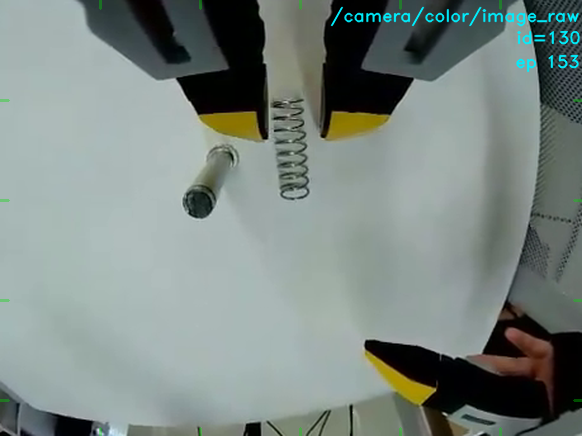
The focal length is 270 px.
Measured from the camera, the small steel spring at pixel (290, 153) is 5 in away.
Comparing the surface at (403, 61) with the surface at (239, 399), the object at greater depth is the surface at (239, 399).
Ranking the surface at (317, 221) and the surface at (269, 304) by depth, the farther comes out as the surface at (269, 304).
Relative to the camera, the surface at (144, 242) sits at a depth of 6 in.
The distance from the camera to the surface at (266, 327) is 8 in.
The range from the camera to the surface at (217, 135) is 5 in.
